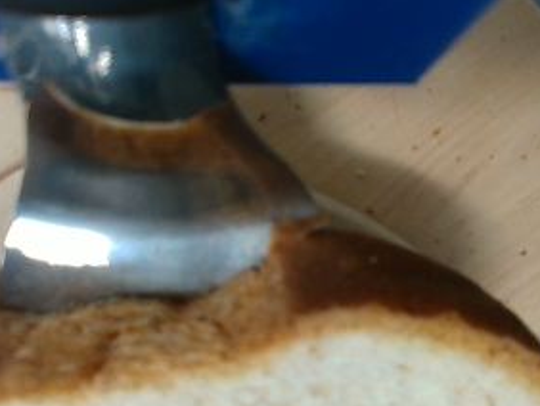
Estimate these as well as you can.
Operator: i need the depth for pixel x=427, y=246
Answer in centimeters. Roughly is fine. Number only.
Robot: 12
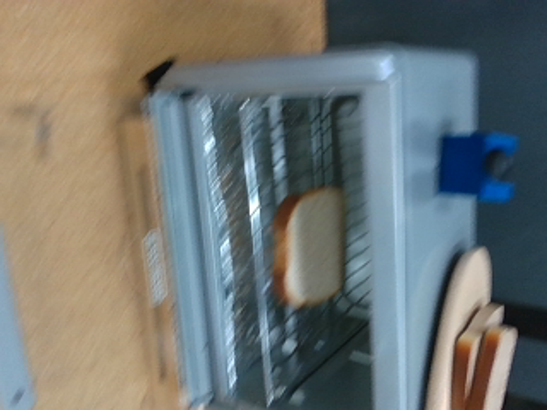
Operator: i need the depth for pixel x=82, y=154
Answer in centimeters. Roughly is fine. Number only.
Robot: 43
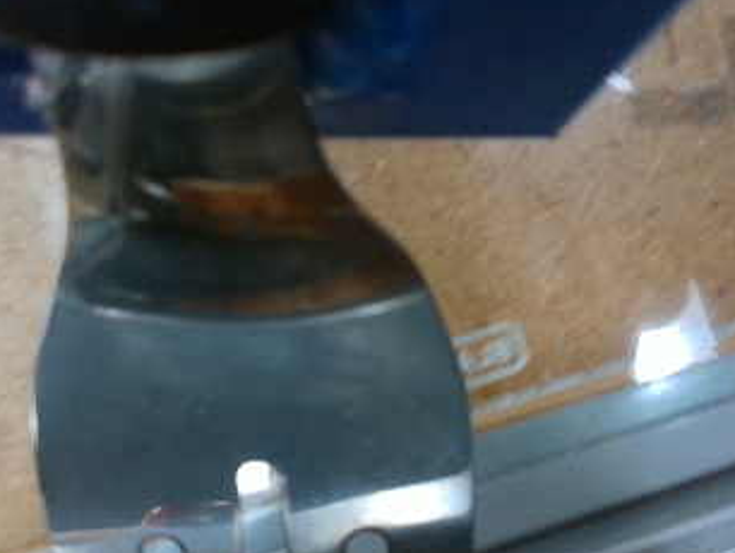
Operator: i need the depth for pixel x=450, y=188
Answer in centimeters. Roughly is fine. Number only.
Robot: 23
